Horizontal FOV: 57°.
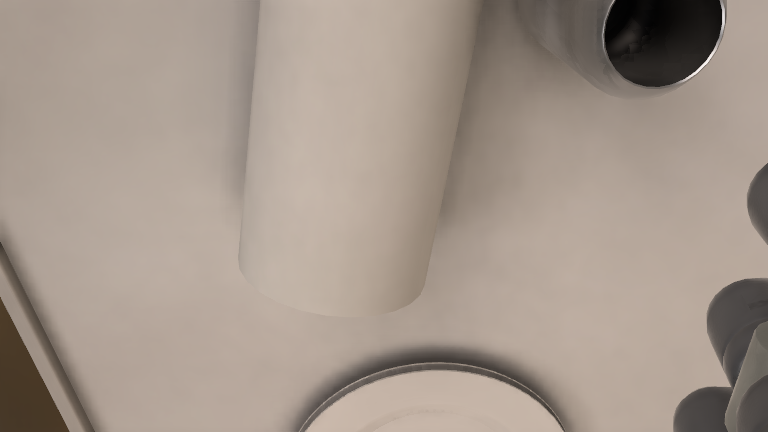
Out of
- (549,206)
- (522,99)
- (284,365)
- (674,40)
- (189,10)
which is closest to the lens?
(674,40)

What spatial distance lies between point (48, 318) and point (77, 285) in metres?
0.041

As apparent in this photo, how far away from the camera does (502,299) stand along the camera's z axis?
584 millimetres

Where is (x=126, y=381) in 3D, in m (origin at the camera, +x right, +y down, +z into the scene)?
(-0.219, 0.140, 0.604)

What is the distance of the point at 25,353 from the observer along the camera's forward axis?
3.992 feet

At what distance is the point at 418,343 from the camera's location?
599 mm

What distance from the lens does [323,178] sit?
40.0cm

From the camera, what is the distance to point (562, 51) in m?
0.387

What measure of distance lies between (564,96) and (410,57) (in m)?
0.183

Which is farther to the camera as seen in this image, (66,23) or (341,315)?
(66,23)

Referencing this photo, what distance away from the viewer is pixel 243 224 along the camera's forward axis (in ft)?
1.495

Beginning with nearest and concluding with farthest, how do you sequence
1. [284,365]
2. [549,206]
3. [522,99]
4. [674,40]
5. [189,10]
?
[674,40] < [189,10] < [522,99] < [549,206] < [284,365]

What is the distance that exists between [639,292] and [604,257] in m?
0.047

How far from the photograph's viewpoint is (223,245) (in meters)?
0.556

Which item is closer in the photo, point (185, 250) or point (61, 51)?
point (61, 51)

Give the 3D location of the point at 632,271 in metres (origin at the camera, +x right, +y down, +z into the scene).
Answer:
(0.202, 0.045, 0.578)

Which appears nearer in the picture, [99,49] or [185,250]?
[99,49]

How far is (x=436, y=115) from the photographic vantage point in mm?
403

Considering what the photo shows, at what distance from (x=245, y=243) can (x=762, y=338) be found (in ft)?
1.171

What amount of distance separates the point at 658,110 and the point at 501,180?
0.125 metres

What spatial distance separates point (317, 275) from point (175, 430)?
0.960 feet

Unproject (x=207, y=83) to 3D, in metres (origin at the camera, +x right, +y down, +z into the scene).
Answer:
(-0.125, -0.094, 0.504)

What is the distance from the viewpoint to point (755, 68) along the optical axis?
513 millimetres
